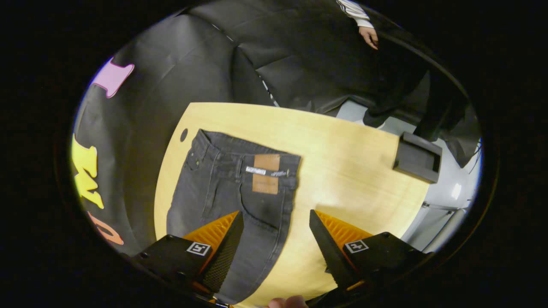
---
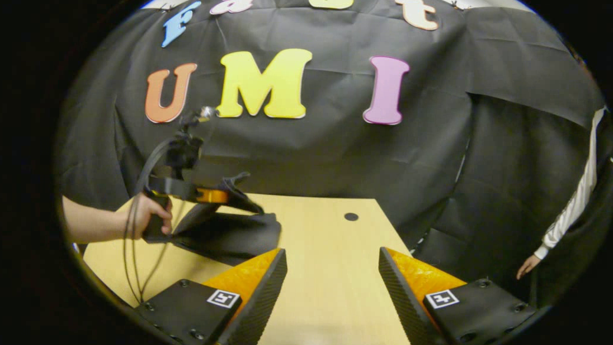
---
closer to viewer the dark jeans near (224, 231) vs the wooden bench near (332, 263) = wooden bench
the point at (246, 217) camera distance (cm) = 59.1
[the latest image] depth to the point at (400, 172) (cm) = 70.8
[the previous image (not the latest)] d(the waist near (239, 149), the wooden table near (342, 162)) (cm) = 16.0
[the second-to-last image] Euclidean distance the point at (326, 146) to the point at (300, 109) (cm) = 88.6
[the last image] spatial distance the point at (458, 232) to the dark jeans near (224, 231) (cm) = 96.2
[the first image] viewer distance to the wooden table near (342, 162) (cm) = 16.3
